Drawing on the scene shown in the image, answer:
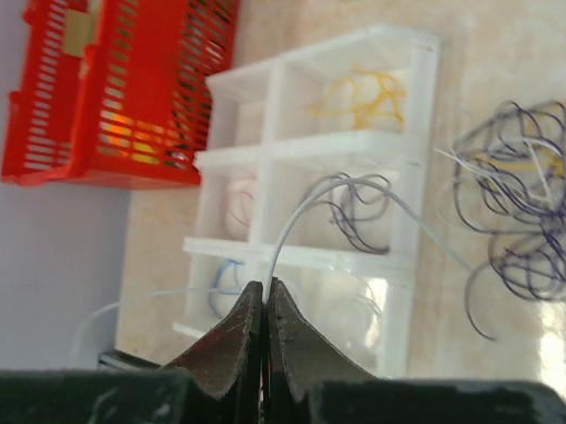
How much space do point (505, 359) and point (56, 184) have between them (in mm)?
812

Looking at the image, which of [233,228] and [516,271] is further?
[233,228]

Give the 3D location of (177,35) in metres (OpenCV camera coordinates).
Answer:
(-0.153, -0.255, 0.627)

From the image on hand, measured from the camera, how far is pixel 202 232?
0.64 metres

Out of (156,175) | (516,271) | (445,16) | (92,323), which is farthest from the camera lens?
(92,323)

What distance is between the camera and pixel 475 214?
41.9 centimetres

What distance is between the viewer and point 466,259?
1.368 feet

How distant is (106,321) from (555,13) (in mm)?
895

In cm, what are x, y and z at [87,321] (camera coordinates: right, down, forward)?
(-39.7, 22.3, 85.4)

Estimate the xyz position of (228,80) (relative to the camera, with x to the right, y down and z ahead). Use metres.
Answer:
(-0.076, -0.183, 0.605)

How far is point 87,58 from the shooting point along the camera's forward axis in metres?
0.52

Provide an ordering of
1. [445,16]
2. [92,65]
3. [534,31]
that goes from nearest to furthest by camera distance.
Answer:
[534,31] < [445,16] < [92,65]

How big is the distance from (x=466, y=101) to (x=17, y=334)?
32.43 inches

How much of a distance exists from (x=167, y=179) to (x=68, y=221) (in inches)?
13.62

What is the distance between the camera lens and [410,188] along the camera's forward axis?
0.43m

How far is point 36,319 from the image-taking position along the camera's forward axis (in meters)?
0.79

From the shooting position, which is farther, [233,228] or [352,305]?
[233,228]

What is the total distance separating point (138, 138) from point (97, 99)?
0.08 m

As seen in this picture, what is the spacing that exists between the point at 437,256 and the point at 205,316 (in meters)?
0.34

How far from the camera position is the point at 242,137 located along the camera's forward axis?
672 millimetres

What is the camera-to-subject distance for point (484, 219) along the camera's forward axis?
0.41 metres

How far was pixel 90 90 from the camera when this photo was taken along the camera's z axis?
0.52 m

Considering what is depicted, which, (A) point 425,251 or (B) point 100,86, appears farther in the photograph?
(B) point 100,86
